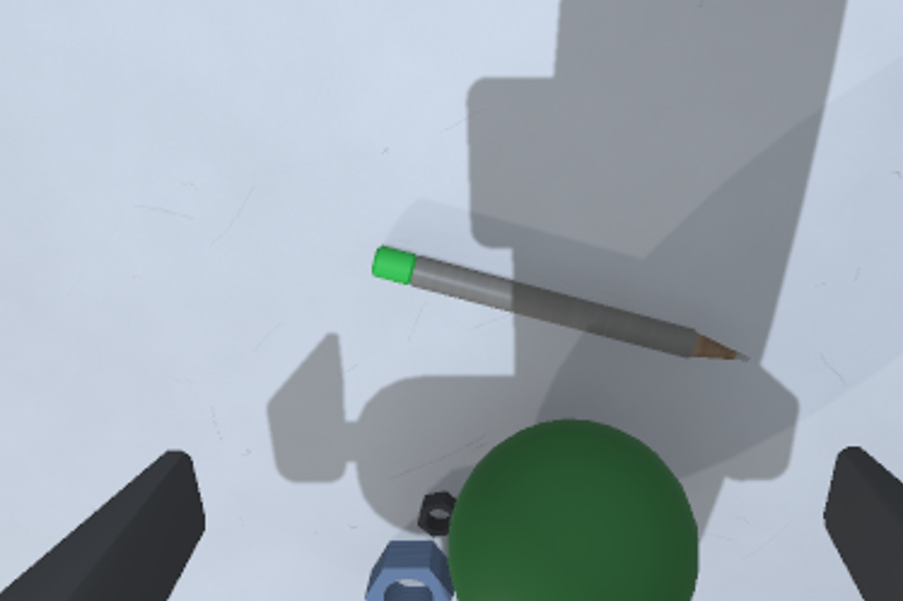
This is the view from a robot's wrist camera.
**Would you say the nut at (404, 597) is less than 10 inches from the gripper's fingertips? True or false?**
true

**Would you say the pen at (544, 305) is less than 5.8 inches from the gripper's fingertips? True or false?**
true

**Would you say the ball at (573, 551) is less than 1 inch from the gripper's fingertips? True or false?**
false

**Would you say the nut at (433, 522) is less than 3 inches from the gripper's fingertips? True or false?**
false

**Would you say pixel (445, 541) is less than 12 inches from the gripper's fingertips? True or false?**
true

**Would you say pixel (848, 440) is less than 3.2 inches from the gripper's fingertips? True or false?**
false

